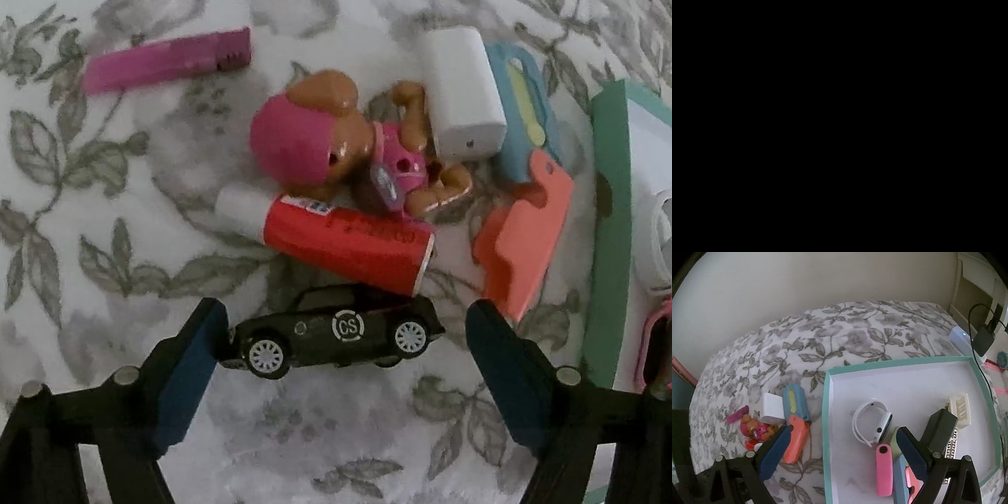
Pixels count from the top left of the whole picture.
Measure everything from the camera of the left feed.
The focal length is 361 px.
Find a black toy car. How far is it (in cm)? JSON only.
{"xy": [340, 333], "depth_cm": 10.3}
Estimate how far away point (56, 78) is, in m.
0.13
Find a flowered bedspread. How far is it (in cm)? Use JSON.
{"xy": [53, 98], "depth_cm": 12.8}
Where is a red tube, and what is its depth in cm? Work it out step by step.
Pixel: (346, 241)
Endpoints: (313, 264), (330, 205)
Apparent span = sqrt((330 - 313)^2 + (264 - 205)^2) = 61 px
Actual span: about 1.9 cm
Depth = focal length * actual span / apparent span = 361 * 1.9 / 61 = 11.2 cm
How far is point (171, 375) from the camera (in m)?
0.07
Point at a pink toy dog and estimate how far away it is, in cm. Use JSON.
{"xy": [334, 140], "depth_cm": 11.1}
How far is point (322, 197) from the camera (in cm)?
12.4
